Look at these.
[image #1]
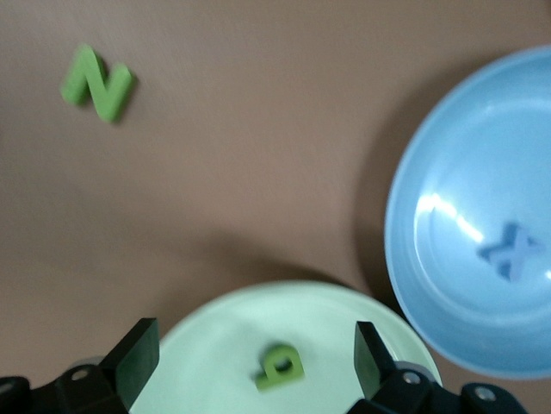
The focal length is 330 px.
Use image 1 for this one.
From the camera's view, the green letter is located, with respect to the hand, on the left.
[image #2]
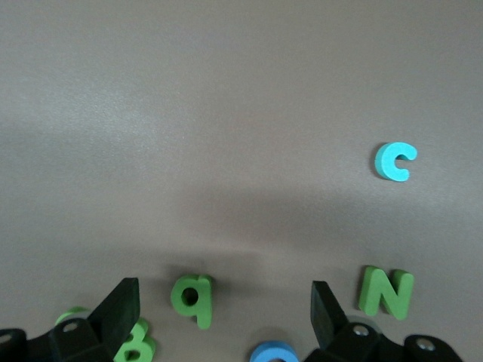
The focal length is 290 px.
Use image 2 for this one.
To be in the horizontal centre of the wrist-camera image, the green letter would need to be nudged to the left.
